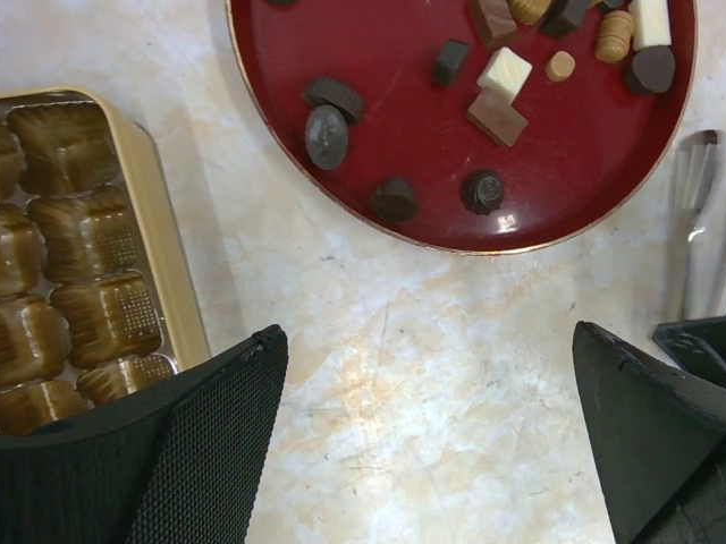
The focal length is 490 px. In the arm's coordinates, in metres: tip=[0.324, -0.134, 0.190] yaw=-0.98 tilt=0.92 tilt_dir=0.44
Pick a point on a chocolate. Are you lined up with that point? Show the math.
Chocolate: at (496, 117)
Spot straight below the gripper: (376, 310)
Offset right in the picture ≈ 0.072 m
Offset up in the picture ≈ 0.123 m
Picture right, in the arm's axes = (cos(yaw), sin(yaw)) = (cos(-0.98), sin(-0.98)) = (0.557, -0.830)
Picture up, in the arm's axes = (-sin(yaw), cos(yaw)) = (0.830, 0.557)
Move = offset right × picture right + offset up × picture up = 0.072 × (0.557, -0.830) + 0.123 × (0.830, 0.557) = (0.142, 0.009) m
Target = tip + move = (0.324, -0.134) + (0.142, 0.009) = (0.466, -0.125) m
Length of the move = √(0.142² + 0.009²) = 0.142 m
Lined up (within 0.02 m)? 0.142 ≥ 0.02, so no
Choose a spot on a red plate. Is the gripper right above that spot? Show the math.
Red plate: at (418, 130)
Spot straight below the gripper: (376, 310)
Offset right in the picture ≈ 0.025 m
Offset up in the picture ≈ 0.116 m
Picture right, in the arm's axes = (cos(yaw), sin(yaw)) = (cos(-0.98), sin(-0.98)) = (0.557, -0.830)
Picture up, in the arm's axes = (-sin(yaw), cos(yaw)) = (0.830, 0.557)
Move = offset right × picture right + offset up × picture up = 0.025 × (0.557, -0.830) + 0.116 × (0.830, 0.557) = (0.110, 0.044) m
Target = tip + move = (0.324, -0.134) + (0.110, 0.044) = (0.434, -0.090) m
Length of the move = √(0.110² + 0.044²) = 0.118 m
Lined up (within 0.02 m)? 0.118 ≥ 0.02, so no
